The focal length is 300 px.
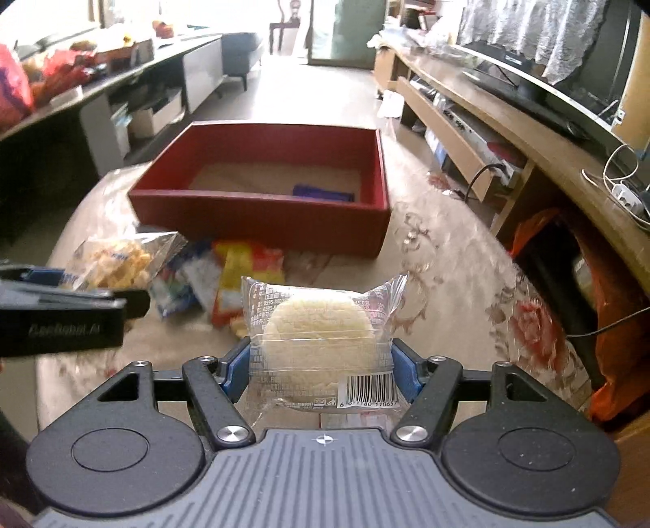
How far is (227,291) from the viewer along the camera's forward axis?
0.816 ft

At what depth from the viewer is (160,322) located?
0.259 meters

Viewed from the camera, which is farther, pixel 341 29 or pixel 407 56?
pixel 341 29

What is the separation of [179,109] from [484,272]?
3.864 ft

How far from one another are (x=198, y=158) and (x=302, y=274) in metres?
0.266

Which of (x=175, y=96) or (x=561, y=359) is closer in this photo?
(x=561, y=359)

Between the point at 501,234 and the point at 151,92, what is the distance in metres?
1.190

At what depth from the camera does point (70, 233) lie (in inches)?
12.88

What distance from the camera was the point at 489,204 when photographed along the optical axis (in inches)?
17.78

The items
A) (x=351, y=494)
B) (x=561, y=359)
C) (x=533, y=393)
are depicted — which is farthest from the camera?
(x=561, y=359)

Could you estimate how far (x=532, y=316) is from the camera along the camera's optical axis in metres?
0.282

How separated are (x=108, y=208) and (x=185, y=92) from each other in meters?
0.897

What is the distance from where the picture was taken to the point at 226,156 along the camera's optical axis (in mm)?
417

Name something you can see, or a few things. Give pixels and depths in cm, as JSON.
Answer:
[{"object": "round pale pastry", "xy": [321, 341], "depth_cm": 12.6}, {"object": "yellow-and-orange snack bag", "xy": [243, 268], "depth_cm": 25.8}, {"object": "floral-patterned tablecloth", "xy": [447, 260], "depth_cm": 32.6}, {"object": "blue-and-white wrapper", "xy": [183, 284], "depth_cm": 27.0}, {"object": "open red rectangular cardboard box", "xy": [260, 215], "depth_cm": 28.4}]

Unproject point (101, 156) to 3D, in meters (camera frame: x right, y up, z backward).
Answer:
(-0.525, 0.281, -0.535)

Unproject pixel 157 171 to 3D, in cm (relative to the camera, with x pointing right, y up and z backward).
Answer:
(-20.6, 12.9, -31.9)

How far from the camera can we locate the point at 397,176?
425mm

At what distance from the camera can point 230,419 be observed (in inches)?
2.44
